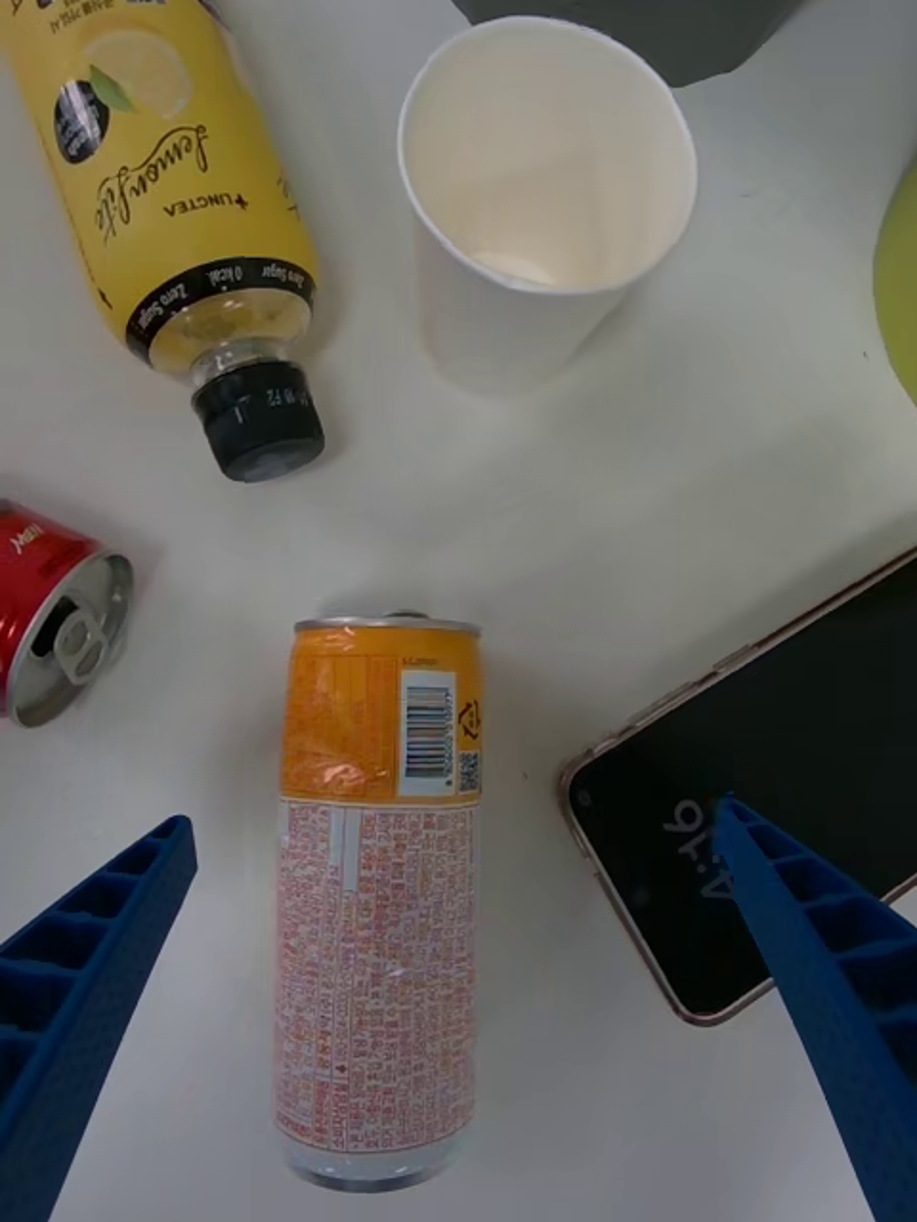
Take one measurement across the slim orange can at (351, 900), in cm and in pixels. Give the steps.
Real size ≈ 4.9 cm
Opposite edges: (278, 899), (475, 904)
Size in pixels = √((475 − 278)² + (904 − 899)²) = 197 px
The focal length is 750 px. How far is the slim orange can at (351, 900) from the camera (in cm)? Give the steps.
Depth = focal length × real size ÷ size in pixels = 750 × 4.9 ÷ 197 = 18.7 cm
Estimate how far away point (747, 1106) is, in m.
0.23
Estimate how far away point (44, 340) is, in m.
0.24
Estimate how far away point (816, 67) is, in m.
0.29
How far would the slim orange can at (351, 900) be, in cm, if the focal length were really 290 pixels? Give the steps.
Depth = focal length × real size ÷ size in pixels = 290 × 4.9 ÷ 197 = 7.2 cm
